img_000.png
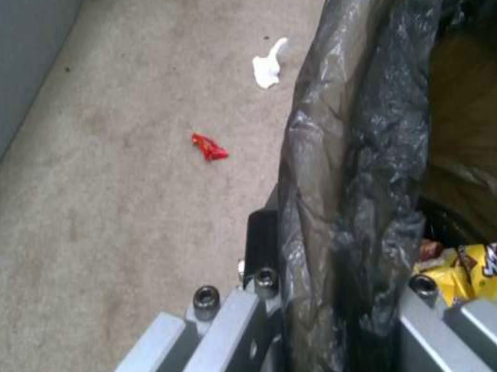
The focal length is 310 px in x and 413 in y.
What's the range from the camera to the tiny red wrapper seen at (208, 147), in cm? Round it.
66

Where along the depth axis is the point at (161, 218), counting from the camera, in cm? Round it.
59

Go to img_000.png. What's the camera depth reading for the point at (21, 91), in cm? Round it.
67

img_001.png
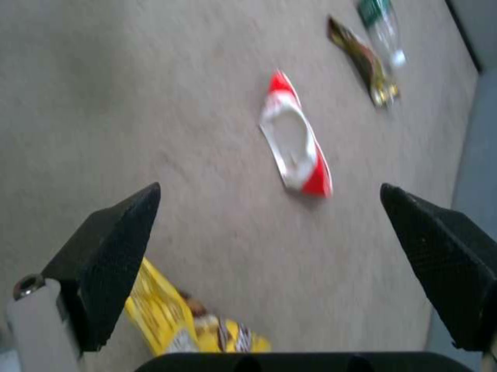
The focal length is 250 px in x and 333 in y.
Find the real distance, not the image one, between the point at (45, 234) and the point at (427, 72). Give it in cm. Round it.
89

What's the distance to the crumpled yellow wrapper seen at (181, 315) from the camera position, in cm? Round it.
25

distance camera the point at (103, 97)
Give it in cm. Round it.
27

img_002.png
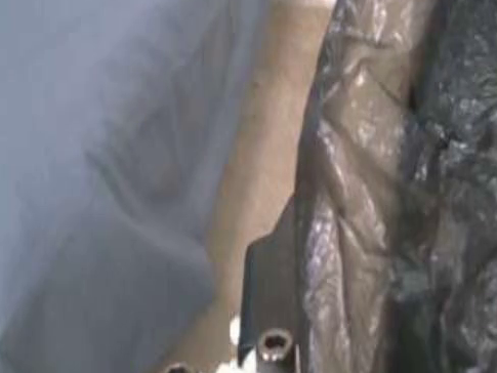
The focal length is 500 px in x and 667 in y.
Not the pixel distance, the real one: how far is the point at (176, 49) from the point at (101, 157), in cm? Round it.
14

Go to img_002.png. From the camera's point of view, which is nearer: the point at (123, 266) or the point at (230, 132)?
point at (123, 266)

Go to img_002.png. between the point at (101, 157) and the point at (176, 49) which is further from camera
point at (176, 49)

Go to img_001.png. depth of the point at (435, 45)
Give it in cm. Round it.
78

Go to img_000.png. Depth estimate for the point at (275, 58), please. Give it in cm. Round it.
77

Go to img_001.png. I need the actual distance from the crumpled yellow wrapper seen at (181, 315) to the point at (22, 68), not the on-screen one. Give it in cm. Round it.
24

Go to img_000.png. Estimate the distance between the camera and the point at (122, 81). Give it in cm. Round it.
78

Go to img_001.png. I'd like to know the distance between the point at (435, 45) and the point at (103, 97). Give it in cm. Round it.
94

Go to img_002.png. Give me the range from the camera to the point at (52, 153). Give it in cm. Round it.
35

